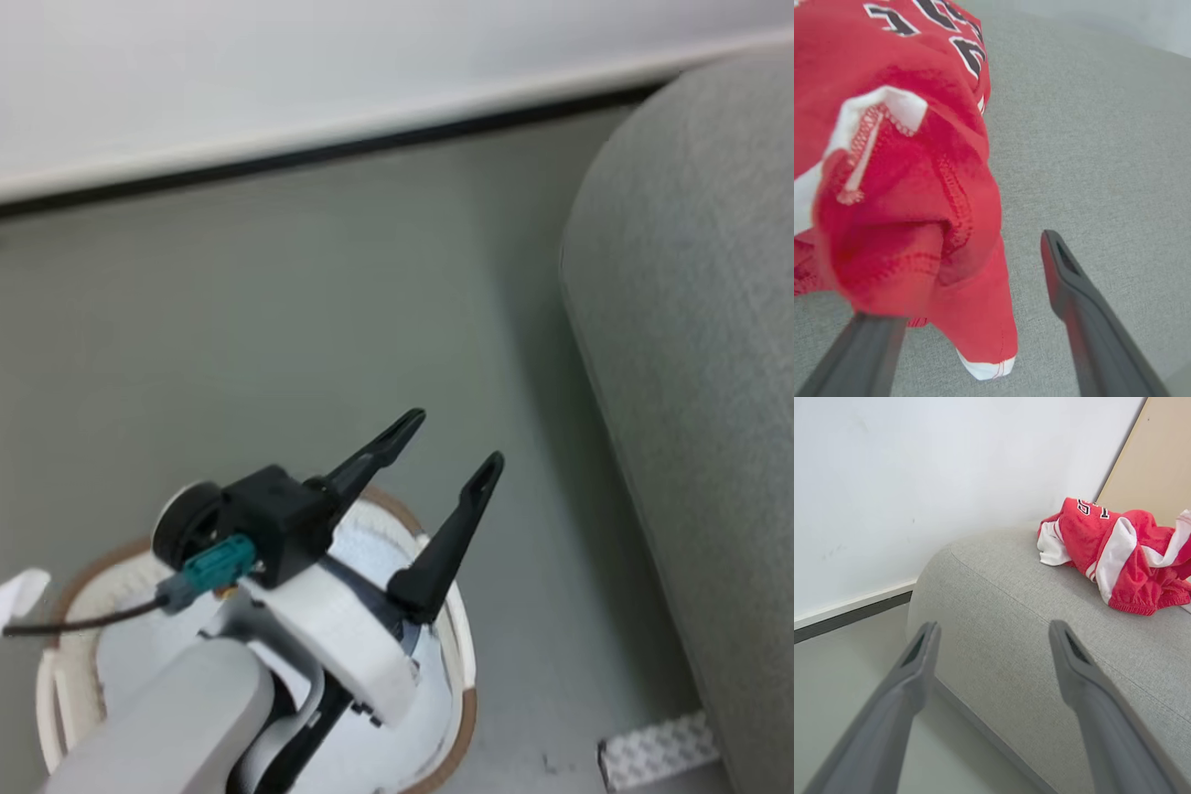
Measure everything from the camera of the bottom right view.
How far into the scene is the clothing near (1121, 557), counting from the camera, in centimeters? About 35.7 centimeters.
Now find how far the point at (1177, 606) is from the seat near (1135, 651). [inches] About 6.0 inches.
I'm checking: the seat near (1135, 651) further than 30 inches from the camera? No.
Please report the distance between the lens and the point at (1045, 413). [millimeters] About 815 millimeters.
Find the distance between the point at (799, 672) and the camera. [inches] About 20.5 inches.
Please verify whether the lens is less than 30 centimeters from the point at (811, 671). No.
